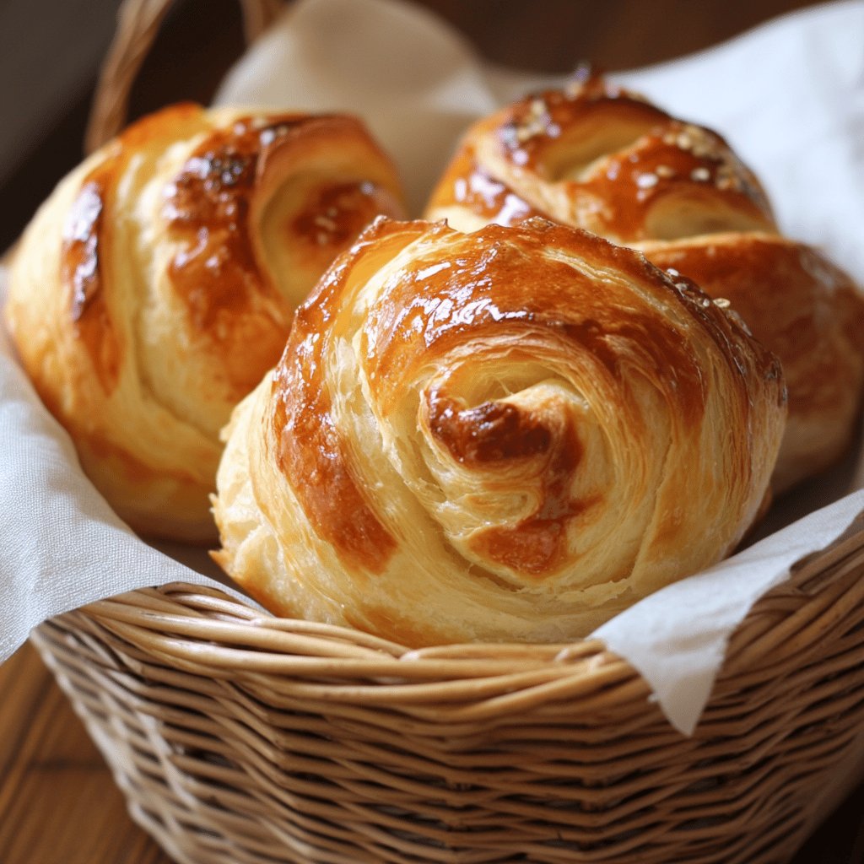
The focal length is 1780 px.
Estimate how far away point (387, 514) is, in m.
0.310
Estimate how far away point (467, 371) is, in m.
0.303
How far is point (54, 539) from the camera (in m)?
0.323
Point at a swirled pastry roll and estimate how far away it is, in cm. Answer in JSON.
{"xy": [495, 440], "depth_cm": 29.5}
